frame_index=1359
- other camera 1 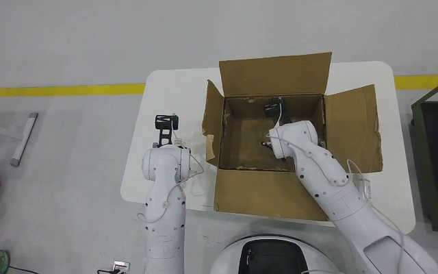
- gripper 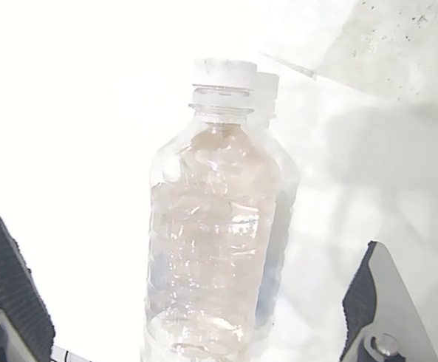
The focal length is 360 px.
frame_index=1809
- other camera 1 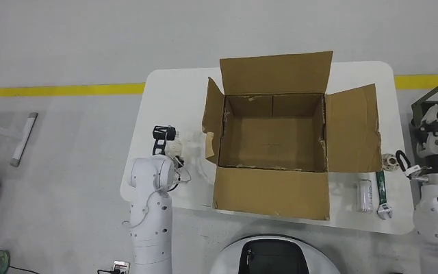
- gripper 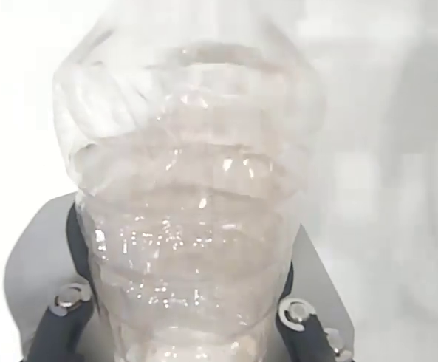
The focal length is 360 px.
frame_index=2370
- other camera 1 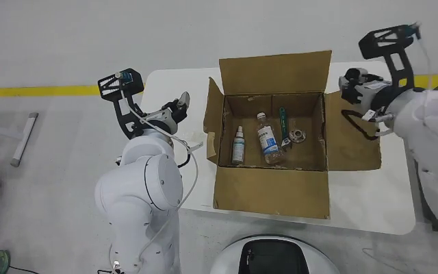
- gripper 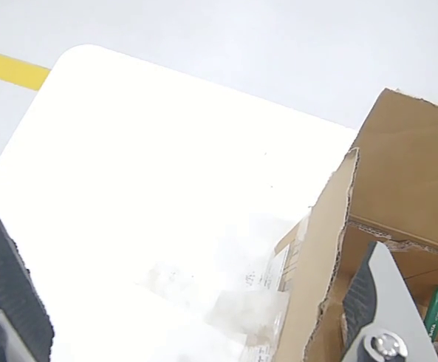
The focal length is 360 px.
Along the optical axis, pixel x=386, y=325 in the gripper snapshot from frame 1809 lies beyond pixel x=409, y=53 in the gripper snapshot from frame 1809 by 3.0 cm.
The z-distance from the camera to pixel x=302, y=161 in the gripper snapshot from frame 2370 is 55.4 cm.
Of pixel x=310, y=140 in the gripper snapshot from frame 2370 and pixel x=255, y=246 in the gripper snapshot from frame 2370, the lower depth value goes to pixel x=255, y=246 in the gripper snapshot from frame 2370.
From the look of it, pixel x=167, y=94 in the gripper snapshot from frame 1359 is 21.6 cm from the camera.
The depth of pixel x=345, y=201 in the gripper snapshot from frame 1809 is 14.9 cm.
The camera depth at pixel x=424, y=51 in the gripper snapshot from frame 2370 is 152.0 cm.
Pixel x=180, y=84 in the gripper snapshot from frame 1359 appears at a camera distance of 21.2 cm.
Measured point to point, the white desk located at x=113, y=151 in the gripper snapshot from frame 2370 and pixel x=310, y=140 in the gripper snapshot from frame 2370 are 30.0 cm apart.
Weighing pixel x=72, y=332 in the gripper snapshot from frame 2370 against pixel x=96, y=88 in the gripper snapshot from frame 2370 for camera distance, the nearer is pixel x=72, y=332 in the gripper snapshot from frame 2370.
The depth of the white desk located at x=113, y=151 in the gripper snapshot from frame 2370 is 52.9 cm.
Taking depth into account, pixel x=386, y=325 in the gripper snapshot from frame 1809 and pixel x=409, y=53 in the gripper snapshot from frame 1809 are 11.5 cm apart.
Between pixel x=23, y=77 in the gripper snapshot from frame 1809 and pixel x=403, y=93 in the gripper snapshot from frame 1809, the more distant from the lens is pixel x=23, y=77 in the gripper snapshot from frame 1809.
